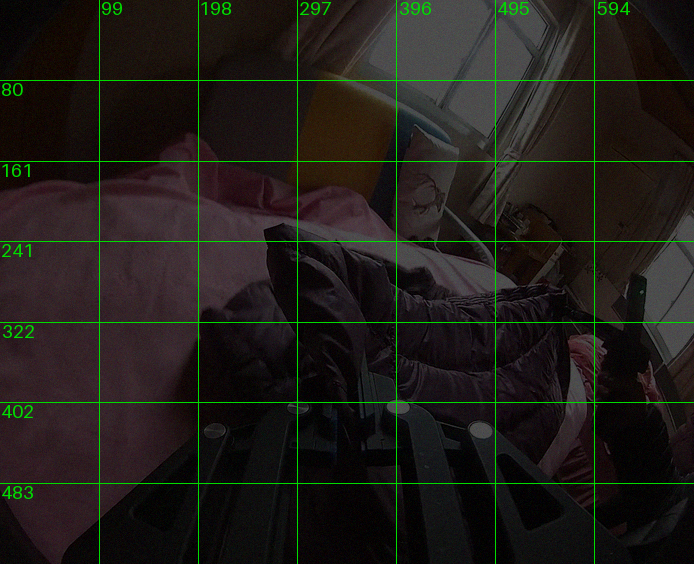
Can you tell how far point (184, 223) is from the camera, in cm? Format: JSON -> {"answer_cm": 34.6}
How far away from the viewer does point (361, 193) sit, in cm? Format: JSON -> {"answer_cm": 111.1}
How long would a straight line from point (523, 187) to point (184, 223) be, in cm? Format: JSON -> {"answer_cm": 242.6}
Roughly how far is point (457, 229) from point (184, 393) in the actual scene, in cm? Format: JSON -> {"answer_cm": 128.4}
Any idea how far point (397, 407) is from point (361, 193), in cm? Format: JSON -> {"answer_cm": 112.9}
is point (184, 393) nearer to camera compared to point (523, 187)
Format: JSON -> {"answer": true}
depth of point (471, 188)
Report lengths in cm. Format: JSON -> {"answer_cm": 169.4}
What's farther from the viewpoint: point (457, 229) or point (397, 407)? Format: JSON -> {"answer": "point (457, 229)"}
